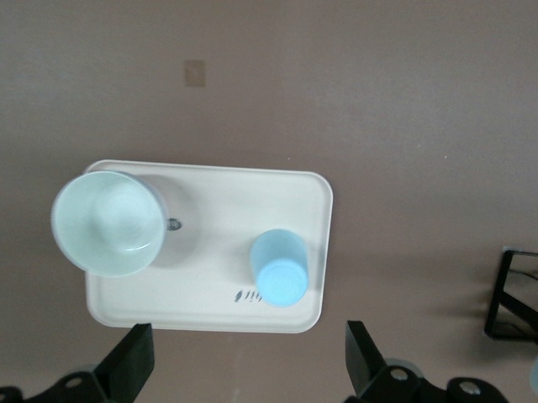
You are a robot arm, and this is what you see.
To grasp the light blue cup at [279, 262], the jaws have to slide right.
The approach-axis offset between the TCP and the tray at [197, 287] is 0.261 m.
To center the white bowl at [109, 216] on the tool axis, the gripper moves 0.182 m left and 0.030 m up.
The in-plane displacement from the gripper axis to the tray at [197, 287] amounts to 0.089 m left and 0.070 m down.
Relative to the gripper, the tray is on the left.
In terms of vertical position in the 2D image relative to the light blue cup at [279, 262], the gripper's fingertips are further down.
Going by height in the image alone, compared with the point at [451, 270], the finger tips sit lower.
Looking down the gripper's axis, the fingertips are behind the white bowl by 0.223 m.
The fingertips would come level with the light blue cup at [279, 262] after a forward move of 0.177 m.
